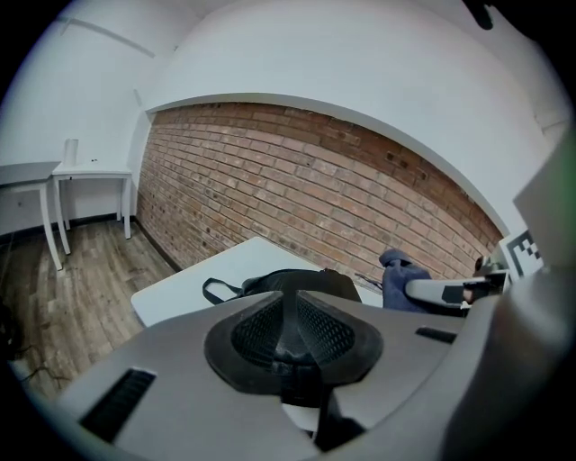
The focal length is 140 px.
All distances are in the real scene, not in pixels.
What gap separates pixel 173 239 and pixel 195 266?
0.993 m

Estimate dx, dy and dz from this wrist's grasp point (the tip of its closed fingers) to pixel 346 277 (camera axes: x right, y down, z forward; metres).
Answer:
(0.167, 0.099, 0.264)

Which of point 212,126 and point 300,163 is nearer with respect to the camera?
point 300,163

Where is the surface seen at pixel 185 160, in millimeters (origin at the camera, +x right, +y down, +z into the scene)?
(-779, -508, 841)

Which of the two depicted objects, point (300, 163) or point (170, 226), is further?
point (170, 226)

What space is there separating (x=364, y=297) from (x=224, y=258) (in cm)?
62.6

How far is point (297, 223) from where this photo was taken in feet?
2.205

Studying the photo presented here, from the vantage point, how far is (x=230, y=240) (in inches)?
31.71

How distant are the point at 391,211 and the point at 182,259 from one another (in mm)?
1532

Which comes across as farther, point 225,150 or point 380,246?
point 225,150

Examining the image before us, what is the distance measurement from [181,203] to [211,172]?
1.327 ft

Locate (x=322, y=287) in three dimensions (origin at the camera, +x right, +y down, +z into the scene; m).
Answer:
(0.089, 0.154, 0.320)

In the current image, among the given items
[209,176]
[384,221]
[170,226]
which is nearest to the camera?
[384,221]

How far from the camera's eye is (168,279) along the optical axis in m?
0.270

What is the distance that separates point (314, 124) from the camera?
573 millimetres

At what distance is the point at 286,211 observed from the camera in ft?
2.227

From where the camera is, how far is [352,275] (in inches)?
24.81

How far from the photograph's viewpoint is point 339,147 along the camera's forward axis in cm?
56.2

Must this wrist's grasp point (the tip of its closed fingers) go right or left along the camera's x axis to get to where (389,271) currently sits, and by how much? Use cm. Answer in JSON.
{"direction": "right", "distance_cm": 14.6}

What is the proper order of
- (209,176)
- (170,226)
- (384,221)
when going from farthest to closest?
(170,226)
(209,176)
(384,221)

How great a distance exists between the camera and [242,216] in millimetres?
755

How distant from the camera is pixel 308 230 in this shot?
2.172ft

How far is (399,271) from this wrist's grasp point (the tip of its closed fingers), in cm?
16.4

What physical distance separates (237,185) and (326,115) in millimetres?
605

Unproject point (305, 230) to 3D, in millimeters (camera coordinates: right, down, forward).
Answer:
(90, 16, 665)

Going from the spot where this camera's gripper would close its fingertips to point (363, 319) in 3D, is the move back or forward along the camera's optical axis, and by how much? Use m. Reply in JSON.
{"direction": "back", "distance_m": 0.053}

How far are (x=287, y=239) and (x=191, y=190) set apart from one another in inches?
31.16
